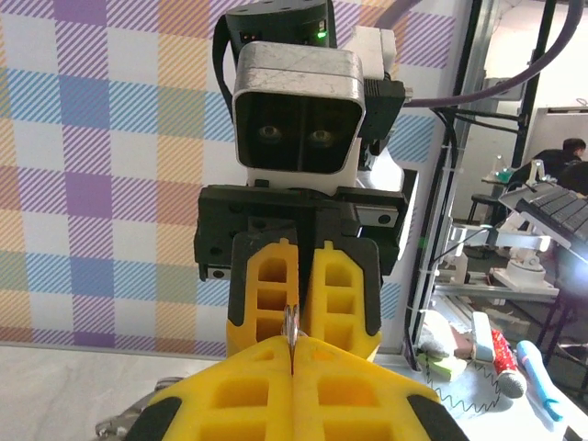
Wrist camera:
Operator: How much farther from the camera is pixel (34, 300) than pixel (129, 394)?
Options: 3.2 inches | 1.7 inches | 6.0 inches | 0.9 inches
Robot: 6.0 inches
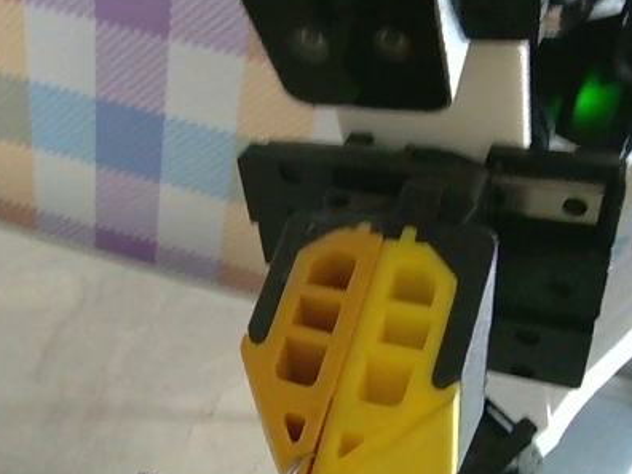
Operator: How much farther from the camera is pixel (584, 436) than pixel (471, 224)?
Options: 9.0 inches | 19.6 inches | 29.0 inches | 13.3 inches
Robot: 19.6 inches
